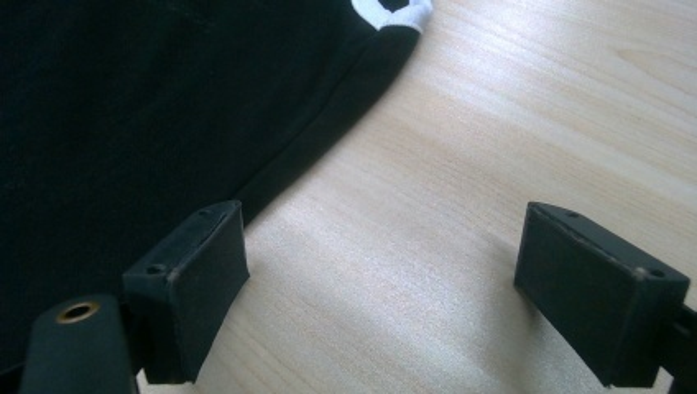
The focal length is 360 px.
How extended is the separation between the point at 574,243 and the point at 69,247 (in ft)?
0.433

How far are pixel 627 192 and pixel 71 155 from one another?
0.197 m

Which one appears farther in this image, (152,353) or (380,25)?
(380,25)

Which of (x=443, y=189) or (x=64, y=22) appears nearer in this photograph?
(x=443, y=189)

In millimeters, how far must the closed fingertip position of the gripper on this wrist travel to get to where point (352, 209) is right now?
12

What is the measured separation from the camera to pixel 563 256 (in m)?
0.078

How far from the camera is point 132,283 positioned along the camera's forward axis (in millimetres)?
63

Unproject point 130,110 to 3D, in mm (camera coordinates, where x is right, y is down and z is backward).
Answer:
(-83, -34, -136)

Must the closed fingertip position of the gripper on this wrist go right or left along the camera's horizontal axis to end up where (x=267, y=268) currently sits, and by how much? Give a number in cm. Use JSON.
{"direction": "left", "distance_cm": 3.4}

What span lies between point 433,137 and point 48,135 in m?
0.141

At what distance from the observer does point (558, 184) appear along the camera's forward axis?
0.411ft

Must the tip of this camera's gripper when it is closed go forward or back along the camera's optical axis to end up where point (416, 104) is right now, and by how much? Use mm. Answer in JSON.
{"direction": "forward", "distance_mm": 29}

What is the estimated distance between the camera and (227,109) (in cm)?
13.6

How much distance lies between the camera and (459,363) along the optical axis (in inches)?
3.98

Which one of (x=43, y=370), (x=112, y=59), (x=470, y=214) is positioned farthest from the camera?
(x=112, y=59)

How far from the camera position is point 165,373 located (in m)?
0.067

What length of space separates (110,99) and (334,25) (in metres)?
0.098

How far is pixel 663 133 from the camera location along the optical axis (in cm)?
13.7

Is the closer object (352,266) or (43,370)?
(43,370)

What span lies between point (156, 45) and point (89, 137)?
54 millimetres

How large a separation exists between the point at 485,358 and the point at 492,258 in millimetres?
30

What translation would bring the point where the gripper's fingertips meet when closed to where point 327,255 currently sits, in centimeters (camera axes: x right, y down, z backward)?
(-1.5, 1.0, -0.2)

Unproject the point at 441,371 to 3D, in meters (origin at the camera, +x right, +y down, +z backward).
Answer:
(0.027, 0.049, -0.100)

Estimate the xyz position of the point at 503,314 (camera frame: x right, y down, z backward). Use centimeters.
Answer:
(4.7, 3.5, -10.7)

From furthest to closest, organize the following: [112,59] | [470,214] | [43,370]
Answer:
[112,59] > [470,214] > [43,370]

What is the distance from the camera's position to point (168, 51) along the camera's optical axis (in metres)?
0.155

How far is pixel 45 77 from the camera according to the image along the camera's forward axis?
0.481ft
